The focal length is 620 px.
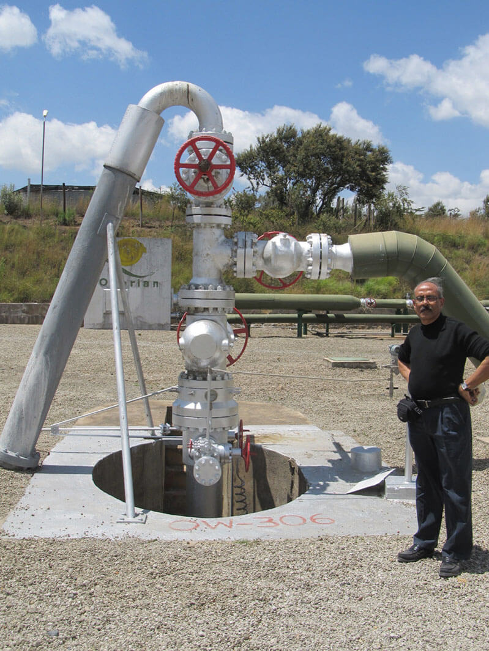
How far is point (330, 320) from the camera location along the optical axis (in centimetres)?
1638

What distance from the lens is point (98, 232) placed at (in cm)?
484

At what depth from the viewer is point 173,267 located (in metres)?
21.1

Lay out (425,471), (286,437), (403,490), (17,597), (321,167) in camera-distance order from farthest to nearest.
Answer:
(321,167), (286,437), (403,490), (425,471), (17,597)

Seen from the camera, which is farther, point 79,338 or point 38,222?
point 38,222

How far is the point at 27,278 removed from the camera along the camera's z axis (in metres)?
20.2

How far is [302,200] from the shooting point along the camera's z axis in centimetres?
2856

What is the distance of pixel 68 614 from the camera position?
2818mm

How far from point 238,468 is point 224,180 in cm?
282

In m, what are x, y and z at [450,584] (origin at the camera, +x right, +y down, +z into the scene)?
(1.06, 1.33, 3.20)

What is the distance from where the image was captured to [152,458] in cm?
574

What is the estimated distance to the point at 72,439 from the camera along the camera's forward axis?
5.62m

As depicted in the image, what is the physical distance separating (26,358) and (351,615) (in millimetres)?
9226

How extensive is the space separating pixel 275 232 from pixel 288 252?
523mm

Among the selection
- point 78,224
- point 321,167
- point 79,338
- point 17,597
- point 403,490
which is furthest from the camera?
point 321,167

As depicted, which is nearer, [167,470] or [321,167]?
[167,470]

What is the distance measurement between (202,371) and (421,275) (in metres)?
1.86

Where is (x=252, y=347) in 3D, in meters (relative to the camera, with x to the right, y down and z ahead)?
(0.17, 0.48, 13.57)

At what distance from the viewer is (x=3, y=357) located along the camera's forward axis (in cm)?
1095

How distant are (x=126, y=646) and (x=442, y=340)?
2162 millimetres

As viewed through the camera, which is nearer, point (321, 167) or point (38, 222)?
point (38, 222)

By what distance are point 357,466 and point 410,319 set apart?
38.9 ft

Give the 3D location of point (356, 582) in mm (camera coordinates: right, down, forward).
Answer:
(572, 1315, 3174)
